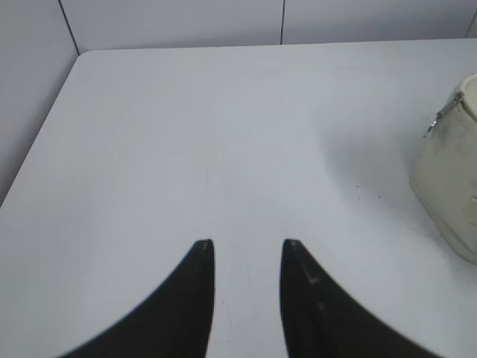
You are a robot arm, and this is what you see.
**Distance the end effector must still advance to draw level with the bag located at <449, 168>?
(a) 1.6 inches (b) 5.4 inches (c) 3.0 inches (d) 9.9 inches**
(d) 9.9 inches

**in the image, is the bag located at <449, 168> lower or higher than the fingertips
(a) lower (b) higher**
(b) higher

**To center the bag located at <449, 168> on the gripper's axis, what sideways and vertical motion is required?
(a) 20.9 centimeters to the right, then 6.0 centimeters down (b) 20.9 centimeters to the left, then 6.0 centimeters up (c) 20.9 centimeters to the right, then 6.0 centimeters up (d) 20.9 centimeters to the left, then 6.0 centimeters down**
(a) 20.9 centimeters to the right, then 6.0 centimeters down

